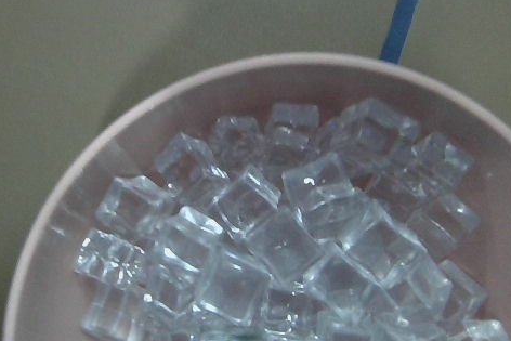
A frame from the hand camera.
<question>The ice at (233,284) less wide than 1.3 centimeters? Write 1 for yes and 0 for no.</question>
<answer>0</answer>
